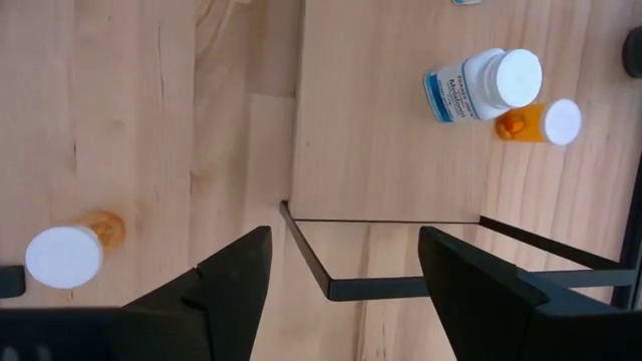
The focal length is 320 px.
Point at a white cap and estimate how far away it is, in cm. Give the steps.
Position in the image: (65, 249)
Edge pixels: (64, 227), (64, 288)
Apparent size = 288 - 227 = 61 px
True size ~ 4.1 cm
Distance = focal length * true size / apparent size = 320 * 4.1 / 61 = 21.5 cm
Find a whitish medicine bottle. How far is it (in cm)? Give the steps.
Position in the image: (487, 85)
Edge pixels: (431, 106), (540, 65)
Apparent size = sqrt((540 - 431)**2 + (106 - 65)**2) = 116 px
True size ~ 8.7 cm
Distance = focal length * true size / apparent size = 320 * 8.7 / 116 = 24.0 cm
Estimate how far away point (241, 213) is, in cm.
30.9
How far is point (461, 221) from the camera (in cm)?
32.4
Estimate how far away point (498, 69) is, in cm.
21.7
